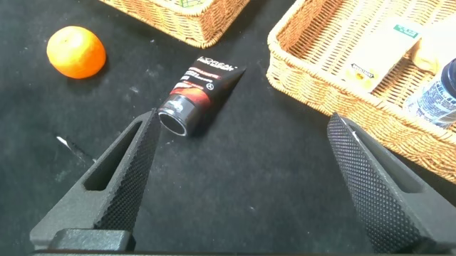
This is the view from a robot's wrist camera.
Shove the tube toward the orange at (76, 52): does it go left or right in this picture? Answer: left
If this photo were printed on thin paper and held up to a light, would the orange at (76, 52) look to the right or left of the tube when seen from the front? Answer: left
